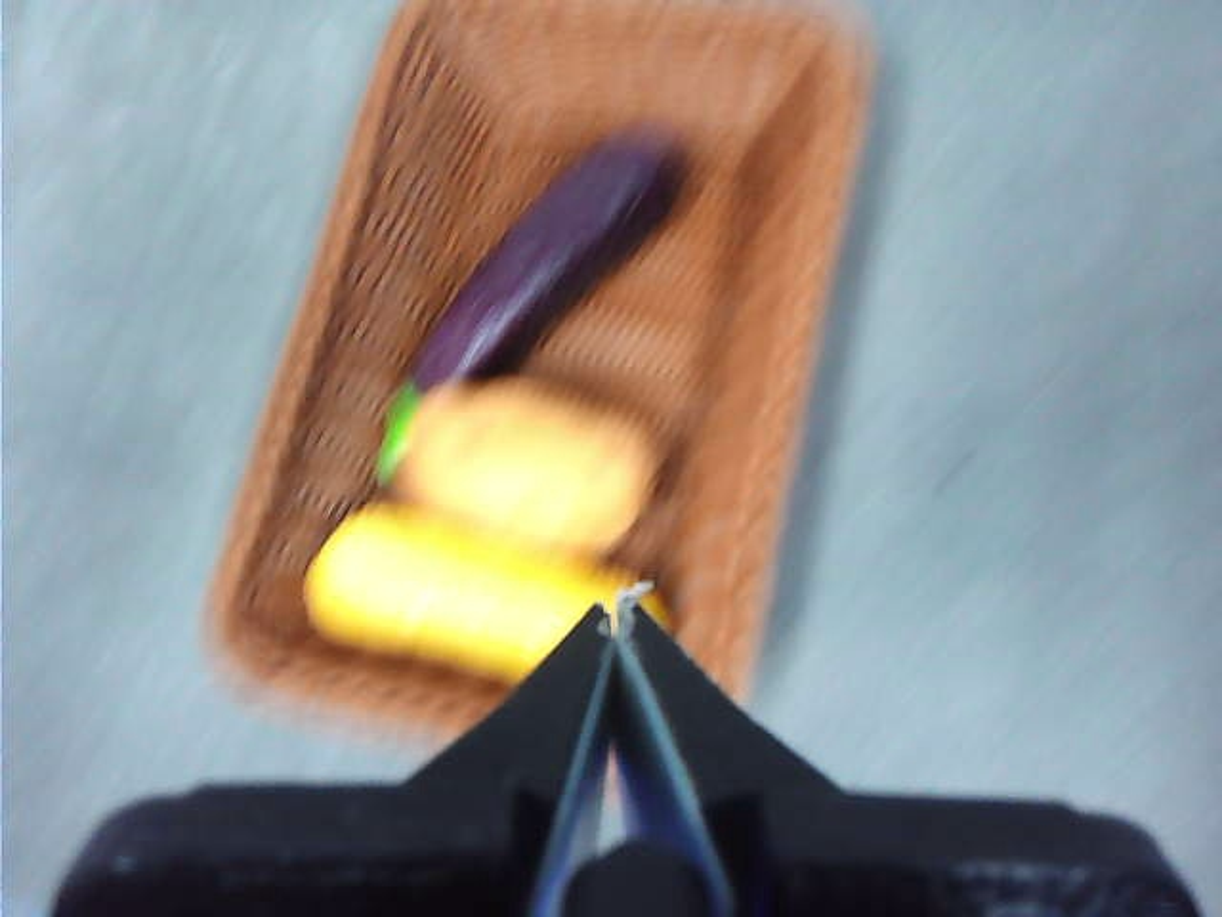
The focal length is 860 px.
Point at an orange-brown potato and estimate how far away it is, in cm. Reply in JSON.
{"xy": [526, 467], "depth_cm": 29.9}
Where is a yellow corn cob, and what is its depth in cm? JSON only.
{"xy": [449, 593], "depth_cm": 30.9}
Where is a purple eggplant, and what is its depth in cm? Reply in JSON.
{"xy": [545, 260], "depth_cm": 33.9}
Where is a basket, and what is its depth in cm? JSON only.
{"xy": [764, 228], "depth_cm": 37.0}
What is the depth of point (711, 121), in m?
0.37
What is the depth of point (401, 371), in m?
0.36
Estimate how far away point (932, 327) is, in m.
0.37
